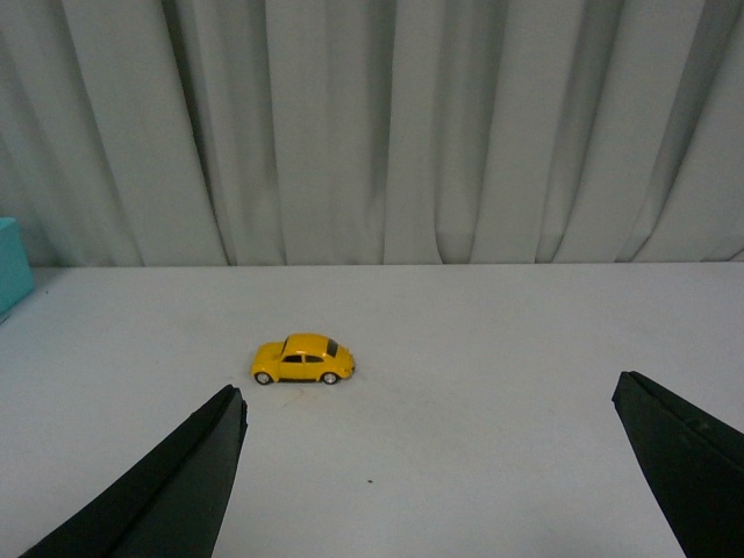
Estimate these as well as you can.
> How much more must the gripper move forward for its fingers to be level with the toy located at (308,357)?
27.9 cm
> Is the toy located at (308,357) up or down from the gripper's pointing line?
down
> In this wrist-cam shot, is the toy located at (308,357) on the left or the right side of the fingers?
left
